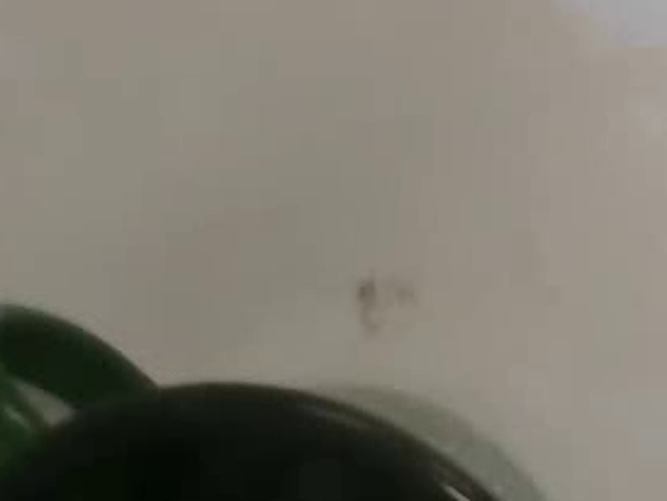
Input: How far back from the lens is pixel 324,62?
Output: approximately 25.4 centimetres
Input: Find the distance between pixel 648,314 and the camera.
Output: approximately 24.5 centimetres
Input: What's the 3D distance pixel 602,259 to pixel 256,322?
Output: approximately 6.0 centimetres
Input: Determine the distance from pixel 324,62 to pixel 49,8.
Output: approximately 5.1 centimetres
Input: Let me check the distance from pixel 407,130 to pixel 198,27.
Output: approximately 4.1 centimetres
